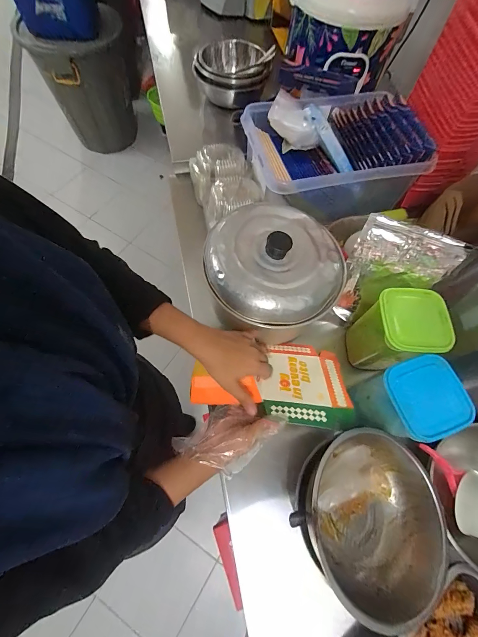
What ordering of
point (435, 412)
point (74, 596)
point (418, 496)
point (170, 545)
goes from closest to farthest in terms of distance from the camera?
point (74, 596) → point (435, 412) → point (418, 496) → point (170, 545)

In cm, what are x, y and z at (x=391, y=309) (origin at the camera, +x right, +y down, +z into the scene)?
(22.4, -1.3, 41.1)

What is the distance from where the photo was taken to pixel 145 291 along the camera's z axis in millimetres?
385

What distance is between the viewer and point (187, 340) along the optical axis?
365mm

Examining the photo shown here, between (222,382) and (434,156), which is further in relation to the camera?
(434,156)

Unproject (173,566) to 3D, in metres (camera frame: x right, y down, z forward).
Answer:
(-0.238, 0.899, 1.013)

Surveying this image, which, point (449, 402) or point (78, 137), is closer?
point (449, 402)

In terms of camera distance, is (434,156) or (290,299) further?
(434,156)

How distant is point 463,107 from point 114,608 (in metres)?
1.62

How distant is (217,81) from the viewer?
2.254ft

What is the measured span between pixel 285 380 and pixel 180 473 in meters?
0.20

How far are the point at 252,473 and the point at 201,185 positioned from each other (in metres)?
0.69

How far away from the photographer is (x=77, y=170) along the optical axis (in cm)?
179.7

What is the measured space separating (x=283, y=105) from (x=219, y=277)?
40.9 cm

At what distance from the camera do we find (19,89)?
63.48 inches

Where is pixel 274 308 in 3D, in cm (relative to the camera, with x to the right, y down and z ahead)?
(4.9, -1.4, 39.4)

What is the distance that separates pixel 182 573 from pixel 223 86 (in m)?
1.52

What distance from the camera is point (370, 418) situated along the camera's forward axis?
0.41m

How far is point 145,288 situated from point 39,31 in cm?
184.4

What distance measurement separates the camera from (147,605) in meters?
0.95

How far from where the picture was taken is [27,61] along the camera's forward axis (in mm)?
1567

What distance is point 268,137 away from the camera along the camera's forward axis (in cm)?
60.7

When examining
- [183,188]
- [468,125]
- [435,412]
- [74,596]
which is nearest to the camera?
[74,596]
